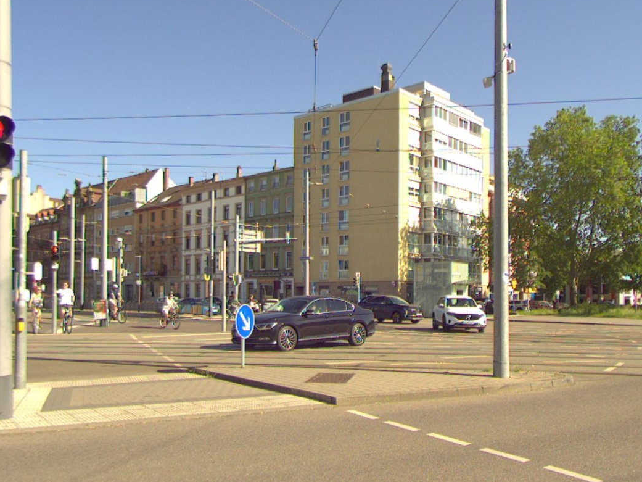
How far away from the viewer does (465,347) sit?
639 inches

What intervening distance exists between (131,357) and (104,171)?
714 inches

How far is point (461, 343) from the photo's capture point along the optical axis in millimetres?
17549

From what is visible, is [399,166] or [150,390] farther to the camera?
[399,166]

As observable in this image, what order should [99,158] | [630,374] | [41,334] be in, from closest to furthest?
[630,374] → [41,334] → [99,158]

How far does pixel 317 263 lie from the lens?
7132cm

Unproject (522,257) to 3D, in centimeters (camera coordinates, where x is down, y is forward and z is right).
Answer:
(161, 6065, 2016)

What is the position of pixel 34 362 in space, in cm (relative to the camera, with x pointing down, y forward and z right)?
(232, 1194, -570)

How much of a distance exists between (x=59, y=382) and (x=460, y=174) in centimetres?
6666

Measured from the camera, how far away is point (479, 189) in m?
75.2

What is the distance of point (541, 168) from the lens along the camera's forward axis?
204 ft

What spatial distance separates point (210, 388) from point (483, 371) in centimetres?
456

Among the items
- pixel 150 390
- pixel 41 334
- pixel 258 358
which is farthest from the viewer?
pixel 41 334

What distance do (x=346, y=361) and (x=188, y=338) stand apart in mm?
7599

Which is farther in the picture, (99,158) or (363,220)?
(363,220)

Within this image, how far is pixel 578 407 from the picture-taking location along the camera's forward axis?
784 cm

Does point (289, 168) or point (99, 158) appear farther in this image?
point (289, 168)

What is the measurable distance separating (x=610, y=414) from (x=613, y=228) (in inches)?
2341

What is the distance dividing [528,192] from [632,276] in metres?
16.1

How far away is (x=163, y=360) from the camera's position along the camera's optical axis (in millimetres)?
12286

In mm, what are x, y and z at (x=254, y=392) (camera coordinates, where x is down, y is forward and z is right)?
(2043, 8422, -937)

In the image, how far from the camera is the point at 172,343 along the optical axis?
16.6 meters

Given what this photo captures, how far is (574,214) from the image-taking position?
59733 mm
